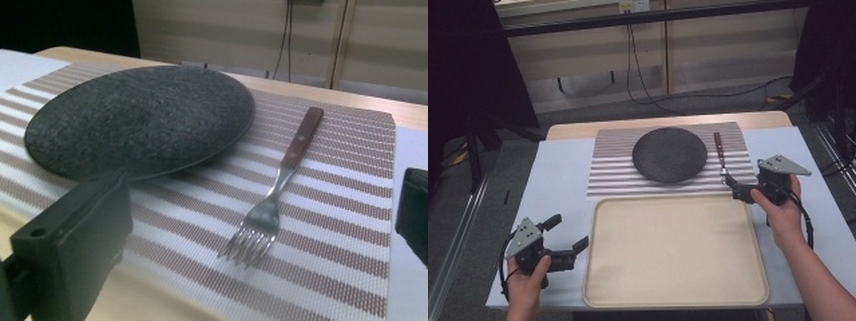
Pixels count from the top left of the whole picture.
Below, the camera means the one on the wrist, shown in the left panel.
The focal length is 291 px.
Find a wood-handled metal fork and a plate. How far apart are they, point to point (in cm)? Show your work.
Wood-handled metal fork: at (282, 187), depth ~ 21.8 cm
Plate: at (137, 121), depth ~ 28.7 cm
Gap across the image ~ 14.6 cm
Depth gap = 28.7 - 21.8 = 6.9 cm
Total distance = sqrt(gap across the image**2 + depth gap**2) = sqrt(14.6**2 + 6.9**2) = 16.1 cm
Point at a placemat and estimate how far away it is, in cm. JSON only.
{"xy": [330, 221], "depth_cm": 19.3}
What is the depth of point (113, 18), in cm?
108.7
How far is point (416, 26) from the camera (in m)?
1.124
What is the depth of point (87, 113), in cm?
29.2
